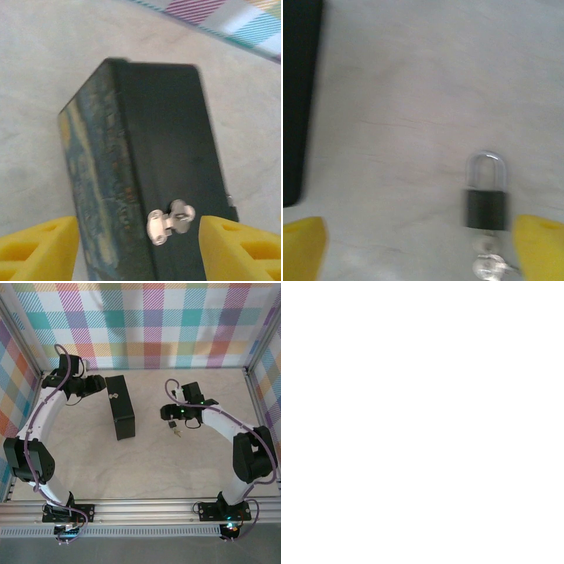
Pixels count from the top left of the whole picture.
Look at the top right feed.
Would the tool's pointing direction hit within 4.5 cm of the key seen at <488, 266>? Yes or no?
No
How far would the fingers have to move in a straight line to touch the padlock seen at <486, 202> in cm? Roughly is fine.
9 cm
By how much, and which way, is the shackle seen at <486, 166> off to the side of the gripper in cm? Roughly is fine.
6 cm to the right
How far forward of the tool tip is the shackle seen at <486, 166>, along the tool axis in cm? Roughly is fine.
9 cm
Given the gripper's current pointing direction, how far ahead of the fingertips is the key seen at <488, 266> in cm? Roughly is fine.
5 cm
